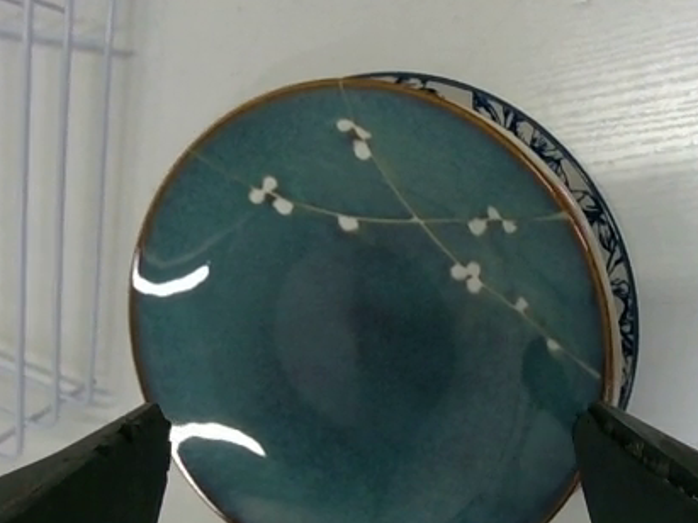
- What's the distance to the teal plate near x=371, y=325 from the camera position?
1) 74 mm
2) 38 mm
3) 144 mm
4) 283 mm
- 4
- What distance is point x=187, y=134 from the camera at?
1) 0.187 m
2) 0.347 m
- 2
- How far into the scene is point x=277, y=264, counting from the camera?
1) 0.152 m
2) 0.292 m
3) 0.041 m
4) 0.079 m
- 2
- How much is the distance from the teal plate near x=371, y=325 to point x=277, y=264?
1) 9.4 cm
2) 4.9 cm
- 2
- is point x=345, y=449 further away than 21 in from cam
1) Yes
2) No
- 2
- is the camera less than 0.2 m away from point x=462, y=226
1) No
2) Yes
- 1
